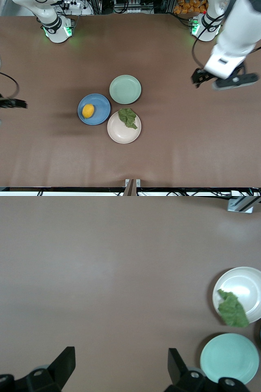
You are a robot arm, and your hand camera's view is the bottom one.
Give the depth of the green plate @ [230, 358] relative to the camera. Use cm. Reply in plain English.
In camera coordinates, the green plate @ [230, 358] has a depth of 56.7 cm.
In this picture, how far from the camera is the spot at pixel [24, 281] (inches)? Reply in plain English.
The spot at pixel [24, 281] lies at roughly 24.0 in from the camera.
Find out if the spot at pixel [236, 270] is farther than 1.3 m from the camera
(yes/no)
No
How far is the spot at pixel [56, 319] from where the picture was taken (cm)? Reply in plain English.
Along the camera's viewing axis, the spot at pixel [56, 319] is 60.7 cm out.
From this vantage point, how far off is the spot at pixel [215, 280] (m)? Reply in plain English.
Looking through the camera, the spot at pixel [215, 280] is about 0.567 m away.
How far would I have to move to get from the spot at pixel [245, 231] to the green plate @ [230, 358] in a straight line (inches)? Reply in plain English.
The spot at pixel [245, 231] and the green plate @ [230, 358] are 18.0 in apart.
